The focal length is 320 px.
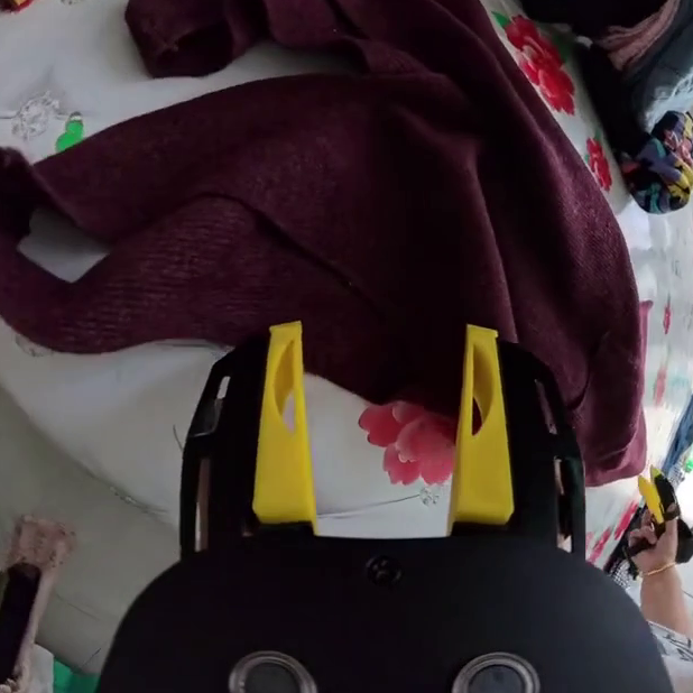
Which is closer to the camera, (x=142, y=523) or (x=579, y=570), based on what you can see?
(x=579, y=570)

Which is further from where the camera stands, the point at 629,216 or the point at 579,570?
the point at 629,216

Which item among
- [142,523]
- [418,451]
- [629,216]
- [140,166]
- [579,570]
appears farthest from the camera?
[629,216]

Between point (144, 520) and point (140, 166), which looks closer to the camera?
point (140, 166)

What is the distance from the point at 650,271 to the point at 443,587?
741 millimetres

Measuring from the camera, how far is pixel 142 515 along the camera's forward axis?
18.5 cm

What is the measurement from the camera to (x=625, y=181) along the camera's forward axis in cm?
35.3

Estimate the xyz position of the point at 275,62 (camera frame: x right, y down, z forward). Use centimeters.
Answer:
(-5.7, -19.3, 16.2)

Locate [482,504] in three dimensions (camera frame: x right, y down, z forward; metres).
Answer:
(0.029, 0.036, 0.061)

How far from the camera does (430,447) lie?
255 millimetres

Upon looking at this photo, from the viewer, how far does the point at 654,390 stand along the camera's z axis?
0.535 m

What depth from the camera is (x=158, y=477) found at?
178 millimetres

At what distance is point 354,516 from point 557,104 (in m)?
0.522

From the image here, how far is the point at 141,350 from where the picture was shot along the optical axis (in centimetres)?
16.5

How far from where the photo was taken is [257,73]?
160 millimetres

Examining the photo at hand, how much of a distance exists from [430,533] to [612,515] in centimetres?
70.1

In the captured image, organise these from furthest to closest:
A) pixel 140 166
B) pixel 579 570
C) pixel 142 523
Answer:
pixel 142 523 → pixel 140 166 → pixel 579 570

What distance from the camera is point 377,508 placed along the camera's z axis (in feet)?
0.802

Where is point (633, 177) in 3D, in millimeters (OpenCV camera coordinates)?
(468, -278, 333)

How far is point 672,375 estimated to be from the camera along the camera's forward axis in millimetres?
625

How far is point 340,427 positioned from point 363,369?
47 millimetres

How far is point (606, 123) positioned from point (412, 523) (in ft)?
2.051

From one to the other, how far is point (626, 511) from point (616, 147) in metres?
0.970
